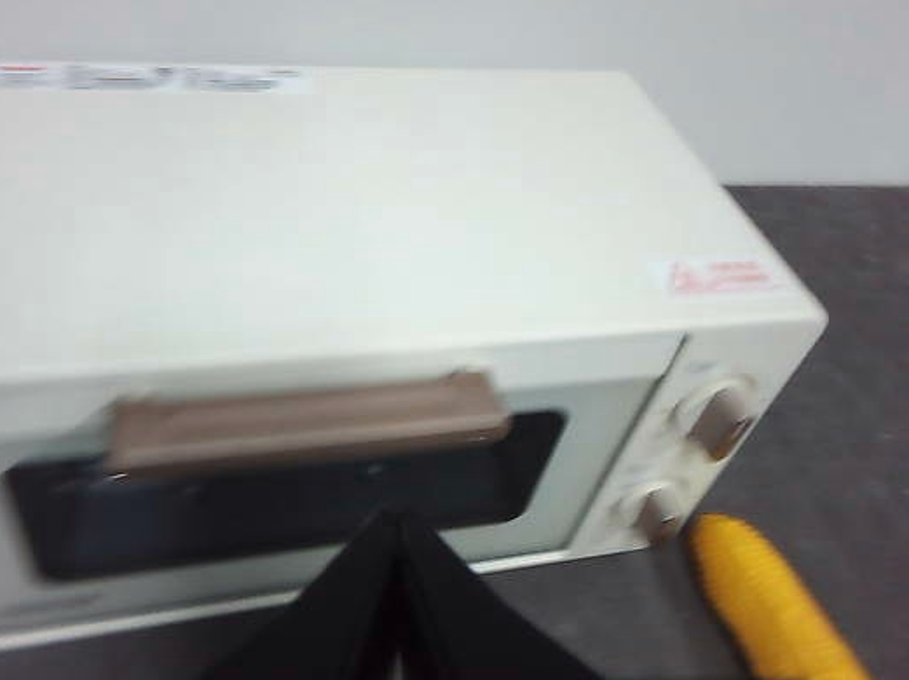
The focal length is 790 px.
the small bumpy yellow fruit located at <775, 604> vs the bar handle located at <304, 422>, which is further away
Looks like the small bumpy yellow fruit.
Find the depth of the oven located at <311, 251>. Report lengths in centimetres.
I'd estimate 31.0 centimetres.
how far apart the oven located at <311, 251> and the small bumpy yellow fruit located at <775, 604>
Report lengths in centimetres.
It's about 31.5 centimetres.
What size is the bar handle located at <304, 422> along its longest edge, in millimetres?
About 134 millimetres.
